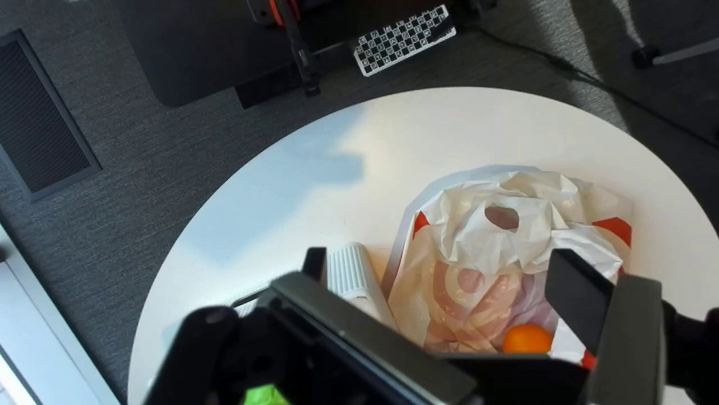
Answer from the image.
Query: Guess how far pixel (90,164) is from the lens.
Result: 130.5cm
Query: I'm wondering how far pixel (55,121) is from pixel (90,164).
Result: 15.9cm
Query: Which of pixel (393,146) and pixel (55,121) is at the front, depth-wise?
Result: Pixel (393,146)
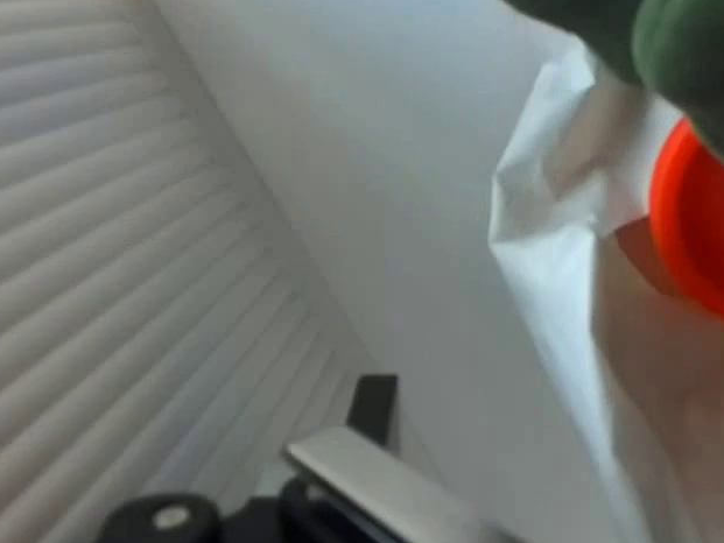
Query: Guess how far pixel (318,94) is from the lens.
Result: 22.7cm
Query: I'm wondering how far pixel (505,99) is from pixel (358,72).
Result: 3.8cm
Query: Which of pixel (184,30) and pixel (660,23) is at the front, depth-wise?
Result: Pixel (660,23)
